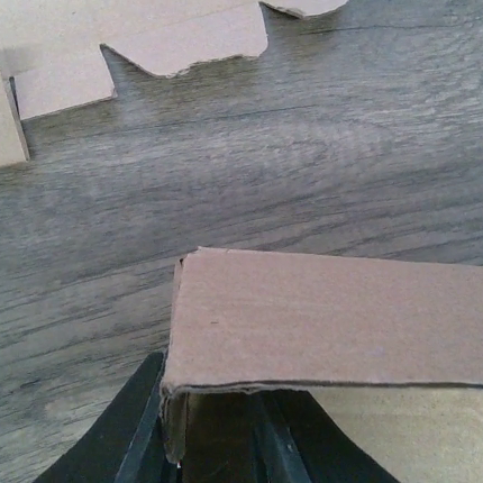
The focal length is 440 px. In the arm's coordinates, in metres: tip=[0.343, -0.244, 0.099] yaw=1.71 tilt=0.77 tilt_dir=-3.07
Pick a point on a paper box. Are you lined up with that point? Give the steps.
Paper box: at (471, 416)
Spot straight below the gripper: (212, 377)
Offset right in the picture ≈ 0.097 m
Offset up in the picture ≈ -0.016 m
Picture right, in the arm's axes = (cos(yaw), sin(yaw)) = (cos(1.71), sin(1.71)) = (-0.139, 0.990)
Picture up, in the arm's axes = (-sin(yaw), cos(yaw)) = (-0.990, -0.139)
Move = offset right · picture right + offset up · picture up = 0.097 · (-0.139, 0.990) + (-0.016) · (-0.990, -0.139) = (0.002, 0.098) m
New position = tip + move = (0.343, -0.244) + (0.002, 0.098) = (0.345, -0.146) m
Length of the move = √(0.002² + 0.098²) = 0.098 m
Lined up (within 0.02 m)? 0.098 ≥ 0.02, so no
